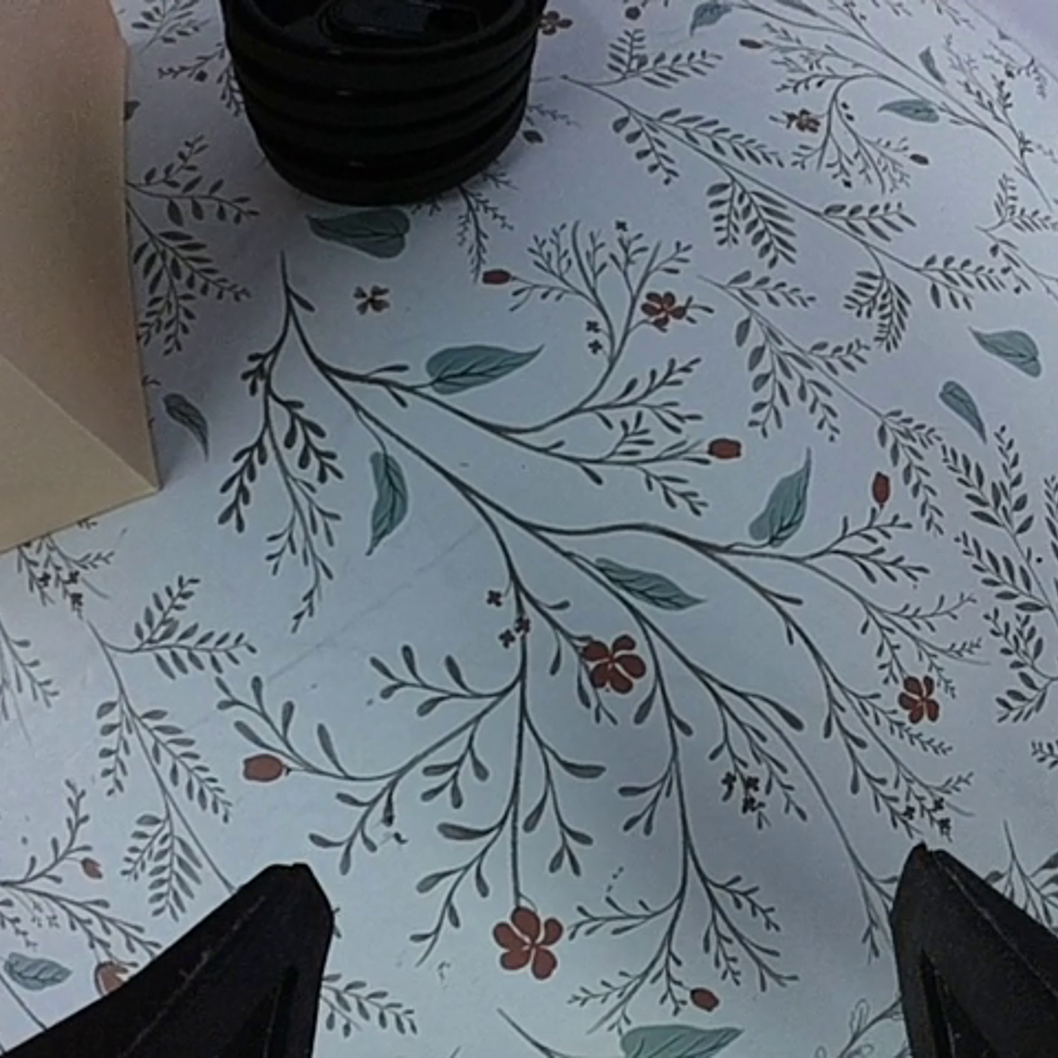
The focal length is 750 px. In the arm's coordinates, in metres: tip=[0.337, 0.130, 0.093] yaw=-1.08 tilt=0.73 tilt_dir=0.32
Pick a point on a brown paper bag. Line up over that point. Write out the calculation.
Brown paper bag: pixel (16, 417)
Going straight down, the gripper lands at: (554, 830)
Offset right in the picture ≈ -0.117 m
Offset up in the picture ≈ 0.082 m
Picture right, in the arm's axes = (cos(yaw), sin(yaw)) = (cos(-1.08), sin(-1.08)) = (0.471, -0.882)
Picture up, in the arm's axes = (-sin(yaw), cos(yaw)) = (0.882, 0.471)
Move = offset right × picture right + offset up × picture up = -0.117 × (0.471, -0.882) + 0.082 × (0.882, 0.471) = (0.017, 0.142) m
New position = tip + move = (0.337, 0.130) + (0.017, 0.142) = (0.354, 0.272) m
Length of the move = √(0.017² + 0.142²) = 0.143 m
Already lined up (within 0.02 m)? 0.143 ≥ 0.02, so no
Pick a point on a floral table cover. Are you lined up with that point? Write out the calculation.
Floral table cover: pixel (752, 497)
Going straight down, the gripper lands at: (554, 830)
Offset right in the picture ≈ 0.057 m
Offset up in the picture ≈ 0.087 m
Picture right, in the arm's axes = (cos(yaw), sin(yaw)) = (cos(-1.08), sin(-1.08)) = (0.471, -0.882)
Picture up, in the arm's axes = (-sin(yaw), cos(yaw)) = (0.882, 0.471)
Move = offset right × picture right + offset up × picture up = 0.057 × (0.471, -0.882) + 0.087 × (0.882, 0.471) = (0.104, -0.009) m
New position = tip + move = (0.337, 0.130) + (0.104, -0.009) = (0.441, 0.121) m
Length of the move = √(0.104² + (-0.009)²) = 0.104 m
Lined up (within 0.02 m)? 0.104 ≥ 0.02, so no
